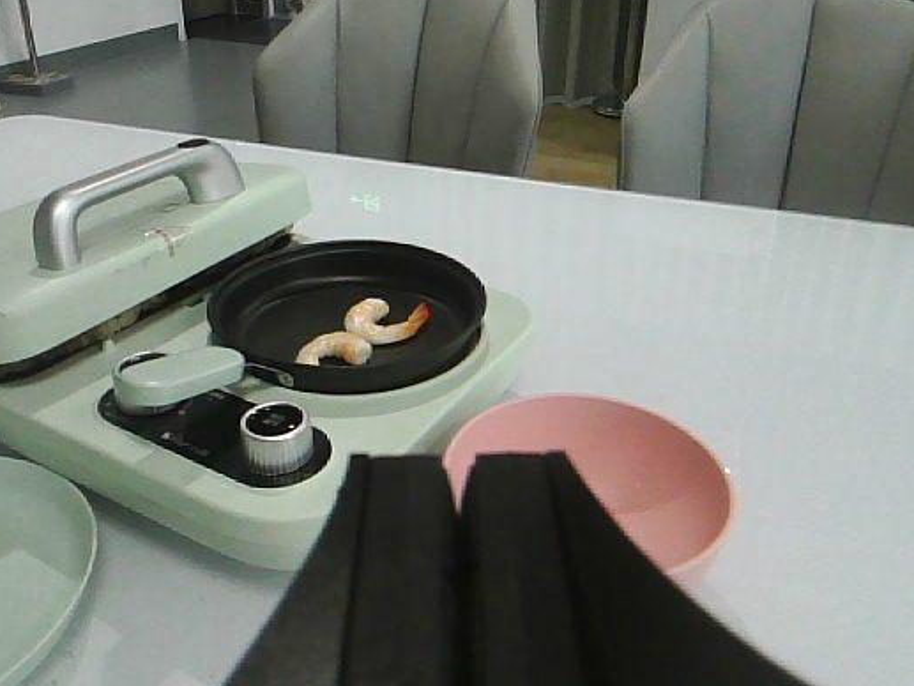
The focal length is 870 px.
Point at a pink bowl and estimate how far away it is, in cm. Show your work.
Location: (665, 488)
Edges: (467, 424), (731, 520)
Apparent size = sqrt((731 - 467)^2 + (520 - 424)^2) = 281 px
True size ≈ 12.8 cm
Distance from the camera = focal length * true size / apparent size = 870 * 12.8 / 281 = 39.6 cm
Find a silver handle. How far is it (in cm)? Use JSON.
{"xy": [202, 163], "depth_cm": 53.3}
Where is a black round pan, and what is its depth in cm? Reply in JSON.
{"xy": [292, 296], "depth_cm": 56.2}
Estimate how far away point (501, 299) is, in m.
0.559
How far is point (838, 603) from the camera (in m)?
0.411
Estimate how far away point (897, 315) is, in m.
0.675
